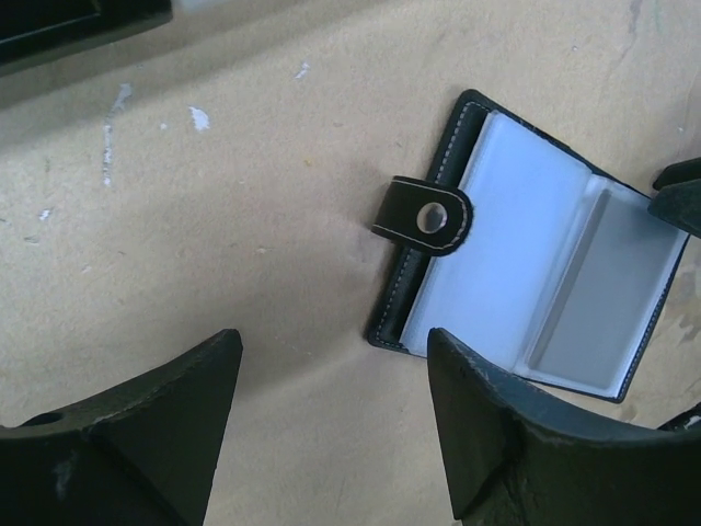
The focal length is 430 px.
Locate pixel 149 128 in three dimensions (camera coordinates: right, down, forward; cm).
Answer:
(-6.3, -4.2, 12.8)

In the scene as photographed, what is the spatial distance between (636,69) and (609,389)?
0.154 meters

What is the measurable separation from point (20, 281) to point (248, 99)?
3.46 inches

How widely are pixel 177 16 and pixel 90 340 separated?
0.103 metres

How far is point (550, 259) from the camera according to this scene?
18.4 centimetres

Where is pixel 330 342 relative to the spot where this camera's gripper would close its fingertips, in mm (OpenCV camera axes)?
(-2, 5, 18)

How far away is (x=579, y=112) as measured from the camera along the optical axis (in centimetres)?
18.4

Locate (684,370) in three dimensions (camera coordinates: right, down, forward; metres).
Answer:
(0.200, 0.064, 0.257)

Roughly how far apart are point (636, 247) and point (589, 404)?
90 millimetres

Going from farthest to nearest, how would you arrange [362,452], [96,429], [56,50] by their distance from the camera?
[362,452]
[56,50]
[96,429]

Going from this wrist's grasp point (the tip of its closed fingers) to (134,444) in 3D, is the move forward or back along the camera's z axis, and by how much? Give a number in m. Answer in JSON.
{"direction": "back", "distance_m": 0.074}

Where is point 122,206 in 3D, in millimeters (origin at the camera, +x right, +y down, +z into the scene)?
(-72, -18, 130)

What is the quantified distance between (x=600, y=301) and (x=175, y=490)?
0.624 feet

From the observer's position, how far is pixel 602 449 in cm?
4.6

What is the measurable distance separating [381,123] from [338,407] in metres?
0.113

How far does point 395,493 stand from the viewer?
19.8 centimetres

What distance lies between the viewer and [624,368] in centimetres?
21.6

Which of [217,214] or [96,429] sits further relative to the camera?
[217,214]

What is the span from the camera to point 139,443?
7.6 centimetres

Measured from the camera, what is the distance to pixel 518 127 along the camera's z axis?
16.0cm

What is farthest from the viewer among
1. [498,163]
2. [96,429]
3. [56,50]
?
[498,163]

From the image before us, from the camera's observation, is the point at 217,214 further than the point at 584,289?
No

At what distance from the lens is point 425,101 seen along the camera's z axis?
0.517ft

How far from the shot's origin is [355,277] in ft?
0.537

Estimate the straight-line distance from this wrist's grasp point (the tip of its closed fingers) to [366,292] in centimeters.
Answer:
2.7

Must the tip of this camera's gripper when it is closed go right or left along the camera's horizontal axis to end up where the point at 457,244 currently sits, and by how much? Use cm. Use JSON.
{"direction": "right", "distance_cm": 3.7}

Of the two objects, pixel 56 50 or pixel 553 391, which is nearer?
pixel 56 50
